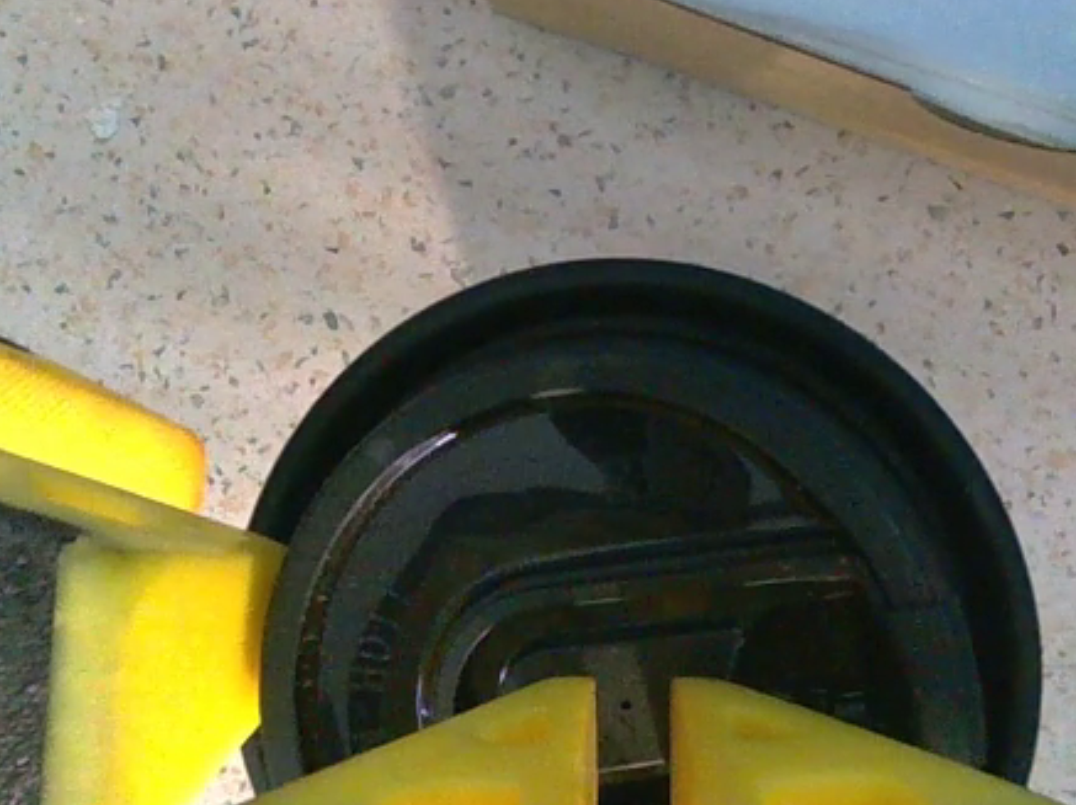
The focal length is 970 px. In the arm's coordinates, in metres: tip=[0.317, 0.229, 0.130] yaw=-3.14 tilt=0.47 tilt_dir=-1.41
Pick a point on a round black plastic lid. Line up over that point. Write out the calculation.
Round black plastic lid: pixel (643, 483)
Where the gripper would land: (635, 727)
Offset right in the image ≈ 0.001 m
Offset up in the image ≈ 0.023 m
Image right, in the arm's axes = (cos(yaw), sin(yaw)) = (cos(-3.14), sin(-3.14)) = (-1.000, -0.002)
Image up, in the arm's axes = (-sin(yaw), cos(yaw)) = (0.002, -1.000)
Move = offset right × image right + offset up × image up = 0.001 × (-1.000, -0.002) + 0.023 × (0.002, -1.000) = (-0.001, -0.023) m
Target = tip + move = (0.317, 0.229) + (-0.001, -0.023) = (0.316, 0.206) m
Length of the move = √((-0.001)² + (-0.023)²) = 0.023 m
Lined up before the move (within 0.02 m)? 0.023 ≥ 0.02, so no
